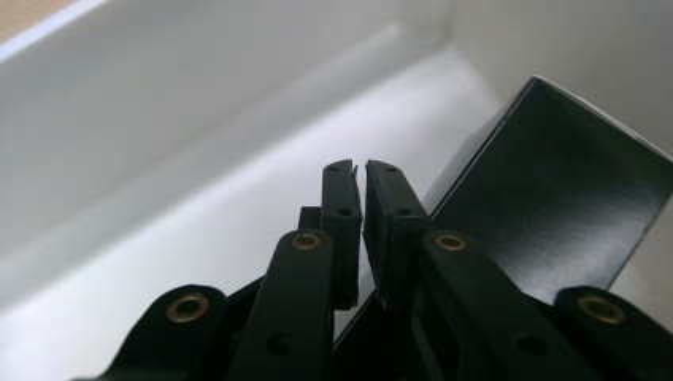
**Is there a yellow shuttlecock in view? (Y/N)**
N

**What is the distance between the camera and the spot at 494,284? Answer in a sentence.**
The camera is 6.3cm from the spot at 494,284.

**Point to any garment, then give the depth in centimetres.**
The camera can't see the garment from here.

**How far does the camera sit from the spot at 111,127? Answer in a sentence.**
The depth is 13.5cm.

